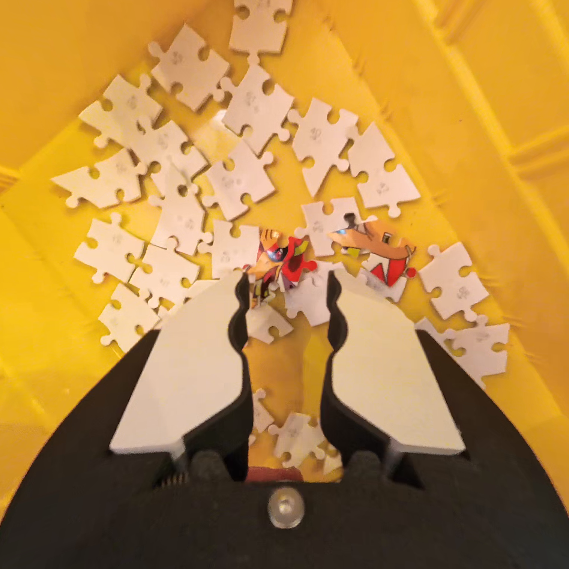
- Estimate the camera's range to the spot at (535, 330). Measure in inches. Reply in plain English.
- The z-distance from the camera to the spot at (535, 330) is 5.3 in.
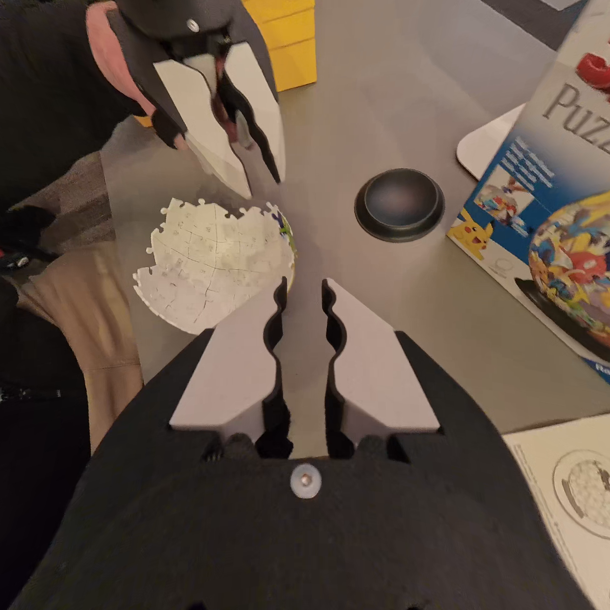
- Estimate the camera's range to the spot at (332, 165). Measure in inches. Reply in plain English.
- The z-distance from the camera to the spot at (332, 165) is 12.2 in.
